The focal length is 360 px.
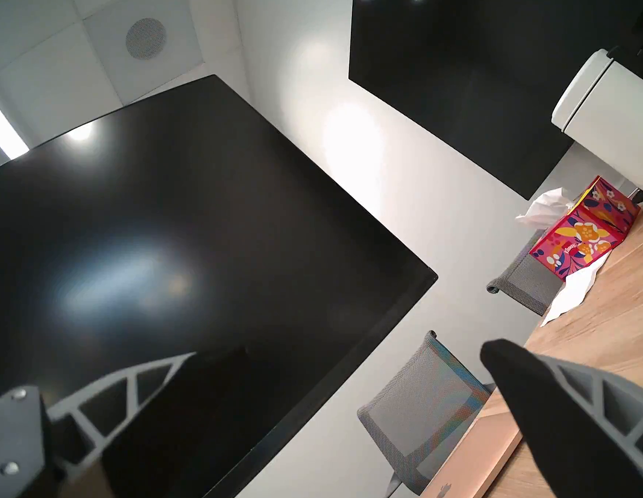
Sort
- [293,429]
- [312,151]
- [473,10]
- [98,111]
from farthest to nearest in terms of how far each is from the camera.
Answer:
[312,151] > [98,111] > [473,10] > [293,429]

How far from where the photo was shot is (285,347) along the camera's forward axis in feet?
0.910

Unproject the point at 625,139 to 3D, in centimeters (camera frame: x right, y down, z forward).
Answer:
(52.0, -19.4, 51.4)

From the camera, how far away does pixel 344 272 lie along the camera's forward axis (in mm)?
323

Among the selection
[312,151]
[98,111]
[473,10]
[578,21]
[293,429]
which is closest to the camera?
[293,429]

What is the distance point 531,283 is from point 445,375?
43.7cm

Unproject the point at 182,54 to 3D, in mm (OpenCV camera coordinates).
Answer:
(-855, -1172, 2098)

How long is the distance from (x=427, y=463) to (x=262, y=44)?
7.880 ft

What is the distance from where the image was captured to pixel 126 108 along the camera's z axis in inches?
14.78

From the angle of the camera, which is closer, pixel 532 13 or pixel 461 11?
pixel 532 13

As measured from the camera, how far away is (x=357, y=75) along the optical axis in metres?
1.520

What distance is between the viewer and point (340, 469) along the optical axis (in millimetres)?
2125

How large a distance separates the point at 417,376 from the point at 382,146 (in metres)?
1.211

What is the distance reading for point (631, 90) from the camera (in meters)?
0.483

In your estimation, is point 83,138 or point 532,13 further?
point 532,13

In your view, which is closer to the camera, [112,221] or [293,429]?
[293,429]

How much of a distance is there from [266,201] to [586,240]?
0.709m

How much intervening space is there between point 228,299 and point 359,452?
2280mm

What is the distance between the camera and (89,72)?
5.847 feet

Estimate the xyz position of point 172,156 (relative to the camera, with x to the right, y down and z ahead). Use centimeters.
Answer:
(-14.8, -9.1, 35.5)

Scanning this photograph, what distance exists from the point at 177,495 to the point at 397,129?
174.4 centimetres

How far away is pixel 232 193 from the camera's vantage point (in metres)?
0.346

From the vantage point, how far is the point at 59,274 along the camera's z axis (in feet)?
0.896
